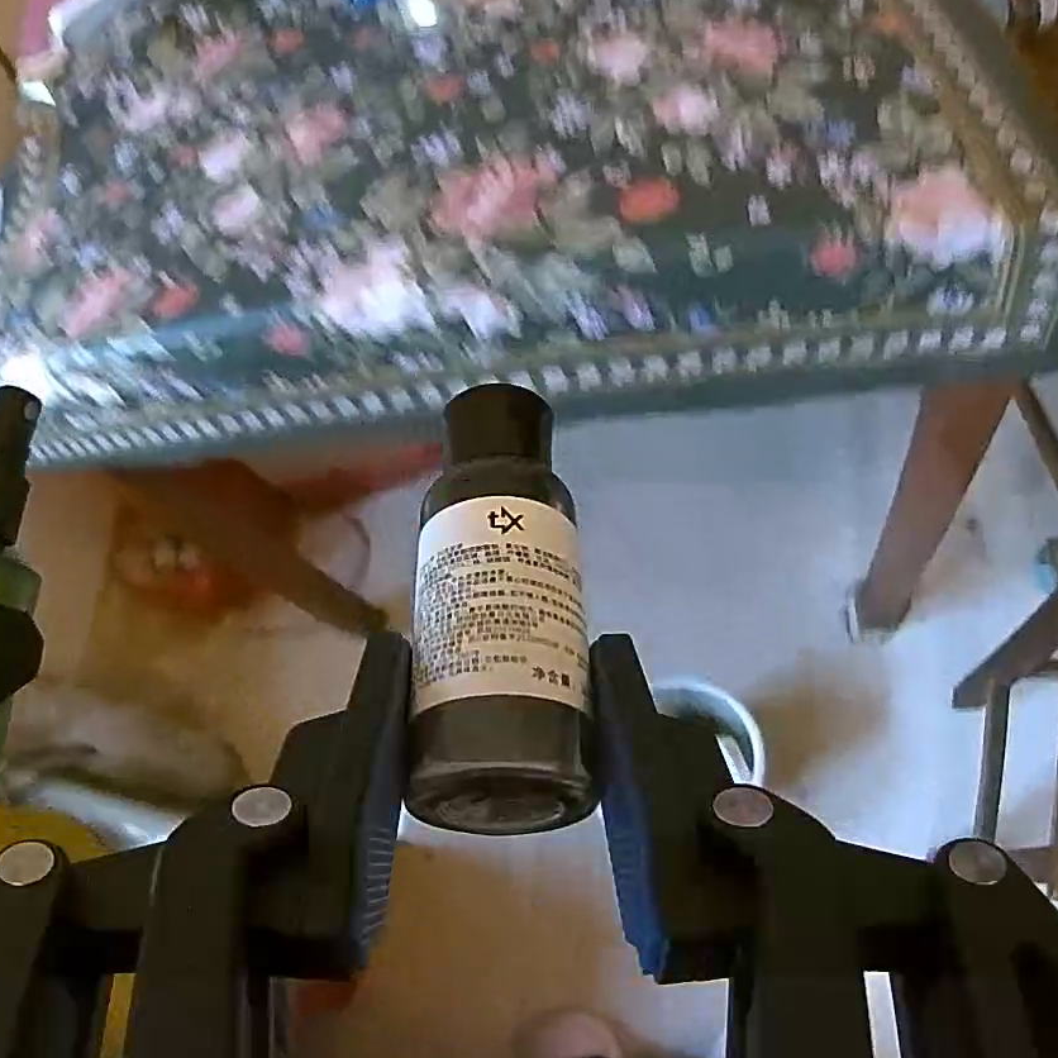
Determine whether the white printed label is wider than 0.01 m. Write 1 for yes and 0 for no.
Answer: 1
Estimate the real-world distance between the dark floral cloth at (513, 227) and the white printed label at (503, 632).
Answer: Roughly 0.268 m in a straight line.
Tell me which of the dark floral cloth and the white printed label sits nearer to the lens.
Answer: the white printed label
